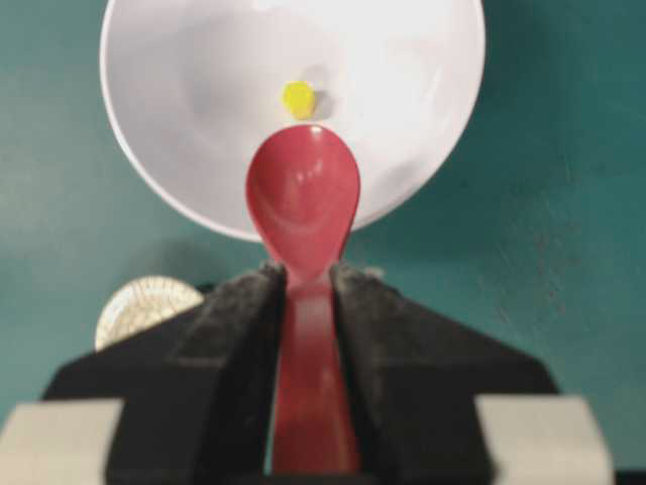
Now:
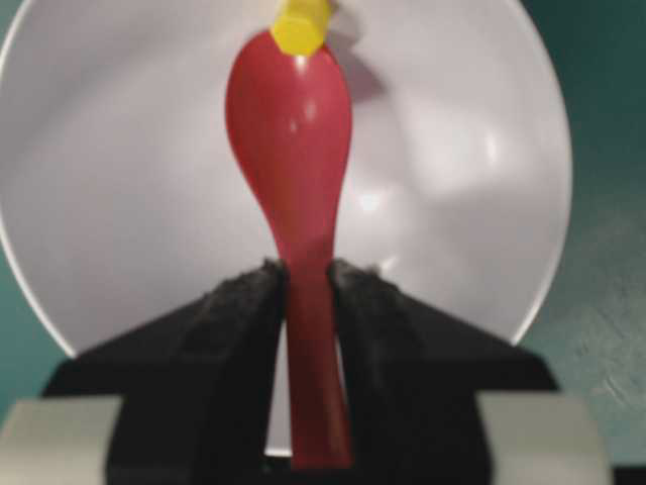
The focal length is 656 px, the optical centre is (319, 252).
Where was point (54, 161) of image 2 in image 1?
out of view
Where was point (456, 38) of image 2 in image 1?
out of view
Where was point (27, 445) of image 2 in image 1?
on the gripper
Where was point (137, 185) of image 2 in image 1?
[187, 39]
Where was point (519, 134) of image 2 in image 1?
[463, 17]
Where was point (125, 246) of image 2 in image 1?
[167, 74]
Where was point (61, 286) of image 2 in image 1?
[120, 68]
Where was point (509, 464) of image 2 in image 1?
on the gripper
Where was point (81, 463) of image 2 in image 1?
on the gripper
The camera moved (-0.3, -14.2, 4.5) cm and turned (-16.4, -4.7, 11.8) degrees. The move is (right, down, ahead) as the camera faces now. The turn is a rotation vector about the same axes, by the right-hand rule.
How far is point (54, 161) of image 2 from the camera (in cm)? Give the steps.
In image 1: out of view, so can't triangulate
Depth ≈ 19.7 cm
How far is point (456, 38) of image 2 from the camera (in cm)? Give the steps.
In image 1: out of view, so can't triangulate
Depth ≈ 17.7 cm
